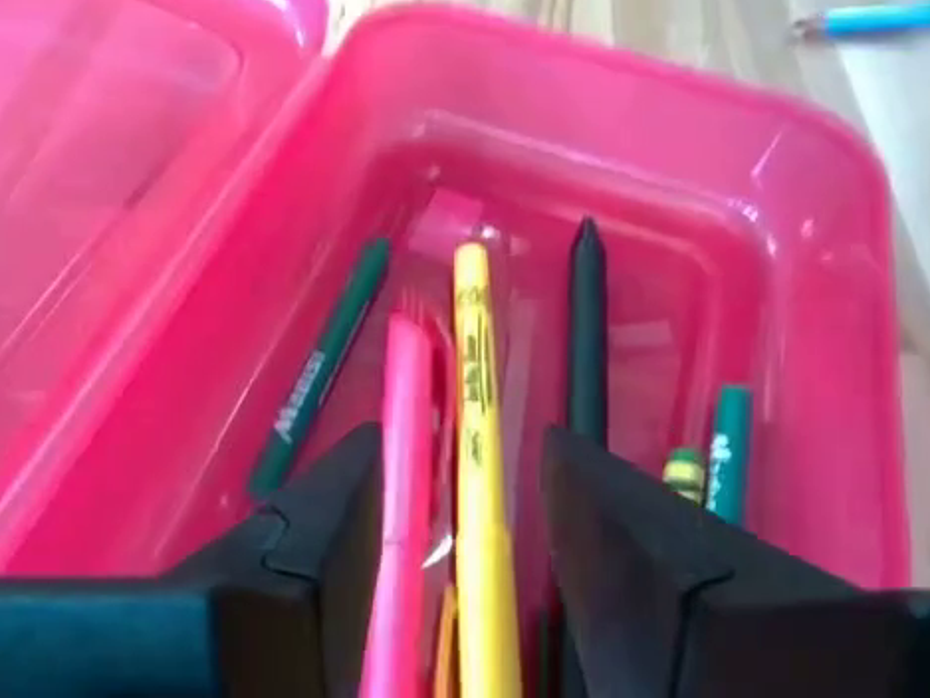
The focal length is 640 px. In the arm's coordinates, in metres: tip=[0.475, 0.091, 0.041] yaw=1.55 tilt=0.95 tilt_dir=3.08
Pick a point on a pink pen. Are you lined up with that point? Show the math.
Pink pen: pixel (405, 411)
Spot straight below the gripper: (456, 514)
Gap right in the image ≈ -0.010 m
Gap up in the image ≈ 0.022 m
Image right, in the arm's axes = (cos(yaw), sin(yaw)) = (cos(1.55), sin(1.55)) = (0.021, 1.000)
Image up, in the arm's axes = (-sin(yaw), cos(yaw)) = (-1.000, 0.021)
Move = gap right × image right + gap up × image up = -0.010 × (0.021, 1.000) + 0.022 × (-1.000, 0.021) = (-0.022, -0.010) m
New position = tip + move = (0.475, 0.091) + (-0.022, -0.010) = (0.453, 0.081) m
Distance to move = √((-0.022)² + (-0.010)²) = 0.024 m
Lined up (within 0.02 m)? 0.024 ≥ 0.02, so no
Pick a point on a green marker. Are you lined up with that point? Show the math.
Green marker: pixel (310, 381)
Spot straight below the gripper: (456, 514)
Gap right in the image ≈ -0.032 m
Gap up in the image ≈ 0.030 m
Image right, in the arm's axes = (cos(yaw), sin(yaw)) = (cos(1.55), sin(1.55)) = (0.021, 1.000)
Image up, in the arm's axes = (-sin(yaw), cos(yaw)) = (-1.000, 0.021)
Move = gap right × image right + gap up × image up = -0.032 × (0.021, 1.000) + 0.030 × (-1.000, 0.021) = (-0.031, -0.031) m
New position = tip + move = (0.475, 0.091) + (-0.031, -0.031) = (0.444, 0.060) m
Distance to move = √((-0.031)² + (-0.031)²) = 0.044 m
Lined up (within 0.02 m)? 0.044 ≥ 0.02, so no
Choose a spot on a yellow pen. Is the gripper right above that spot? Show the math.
Yellow pen: pixel (470, 361)
Spot straight below the gripper: (456, 514)
Gap right in the image ≈ 0.005 m
Gap up in the image ≈ 0.035 m
Image right, in the arm's axes = (cos(yaw), sin(yaw)) = (cos(1.55), sin(1.55)) = (0.021, 1.000)
Image up, in the arm's axes = (-sin(yaw), cos(yaw)) = (-1.000, 0.021)
Move = gap right × image right + gap up × image up = 0.005 × (0.021, 1.000) + 0.035 × (-1.000, 0.021) = (-0.035, 0.006) m
New position = tip + move = (0.475, 0.091) + (-0.035, 0.006) = (0.440, 0.097) m
Distance to move = √((-0.035)² + 0.006²) = 0.036 m
Lined up (within 0.02 m)? 0.036 ≥ 0.02, so no
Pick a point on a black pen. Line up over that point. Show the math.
Black pen: pixel (583, 332)
Spot straight below the gripper: (456, 514)
Gap right in the image ≈ 0.033 m
Gap up in the image ≈ 0.044 m
Image right, in the arm's axes = (cos(yaw), sin(yaw)) = (cos(1.55), sin(1.55)) = (0.021, 1.000)
Image up, in the arm's axes = (-sin(yaw), cos(yaw)) = (-1.000, 0.021)
Move = gap right × image right + gap up × image up = 0.033 × (0.021, 1.000) + 0.044 × (-1.000, 0.021) = (-0.043, 0.034) m
New position = tip + move = (0.475, 0.091) + (-0.043, 0.034) = (0.432, 0.125) m
Distance to move = √((-0.043)² + 0.034²) = 0.055 m
Lined up to begin with (within 0.02 m)? 0.055 ≥ 0.02, so no
